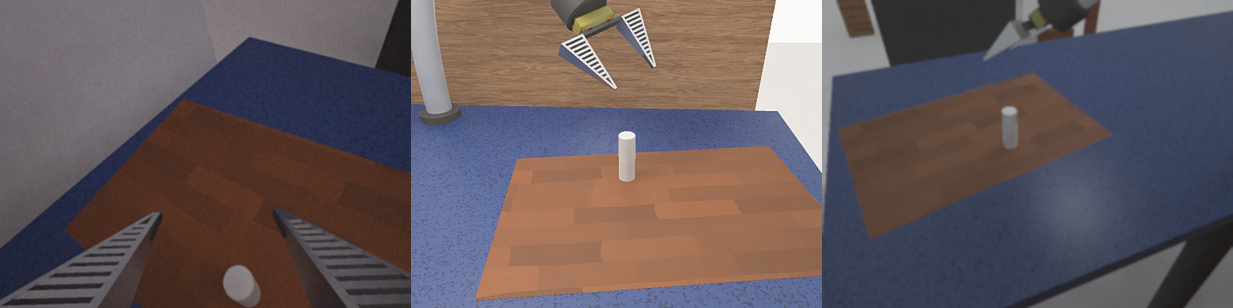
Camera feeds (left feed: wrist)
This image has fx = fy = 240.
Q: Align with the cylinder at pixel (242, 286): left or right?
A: right
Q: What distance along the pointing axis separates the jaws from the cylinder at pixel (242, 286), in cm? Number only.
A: 4.8
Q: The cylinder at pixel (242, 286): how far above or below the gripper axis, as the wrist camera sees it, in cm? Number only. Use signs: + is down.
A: +9.4
